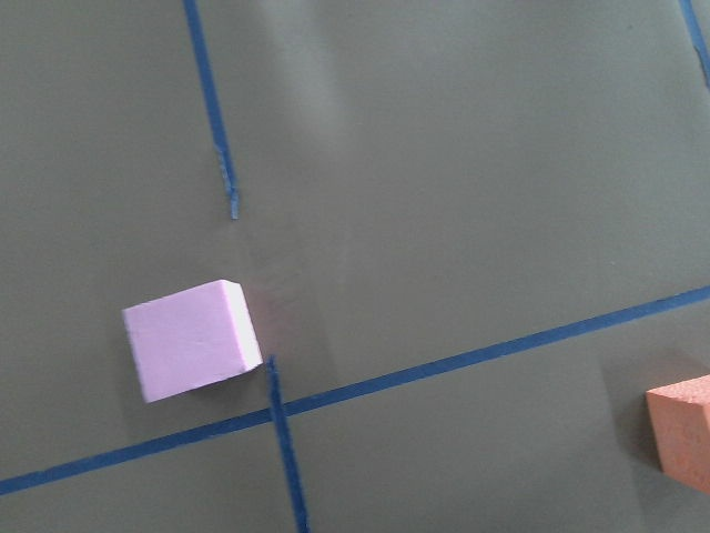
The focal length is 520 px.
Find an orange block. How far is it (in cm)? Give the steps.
Location: (679, 405)
Opposite edges: (677, 383), (677, 480)
Size in the image = 480 - 383 = 97 px
True size: about 6.8 cm
Depth = focal length * true size / size in the image = 520 * 6.8 / 97 = 36.5 cm
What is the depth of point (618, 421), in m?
0.386
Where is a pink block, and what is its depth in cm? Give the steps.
Location: (193, 339)
Opposite edges: (134, 356), (249, 321)
Size in the image = sqrt((249 - 134)^2 + (356 - 321)^2) = 120 px
True size: about 7.8 cm
Depth = focal length * true size / size in the image = 520 * 7.8 / 120 = 33.8 cm
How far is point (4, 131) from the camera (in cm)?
38.3
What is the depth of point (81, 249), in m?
0.377
